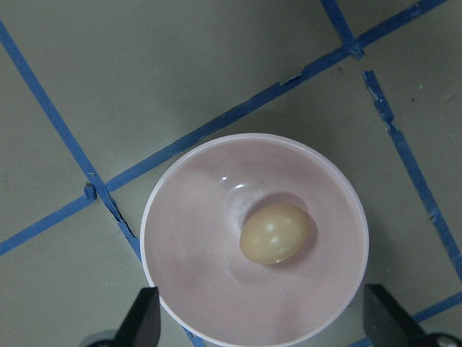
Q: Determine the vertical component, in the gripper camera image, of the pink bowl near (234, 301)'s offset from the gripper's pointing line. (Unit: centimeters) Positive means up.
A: -5.2
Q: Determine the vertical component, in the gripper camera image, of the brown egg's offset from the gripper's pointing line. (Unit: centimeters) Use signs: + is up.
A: +0.4
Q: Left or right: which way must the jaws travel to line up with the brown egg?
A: right
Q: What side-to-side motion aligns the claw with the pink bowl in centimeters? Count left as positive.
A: +1.1
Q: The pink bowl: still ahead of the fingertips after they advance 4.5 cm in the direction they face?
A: Yes
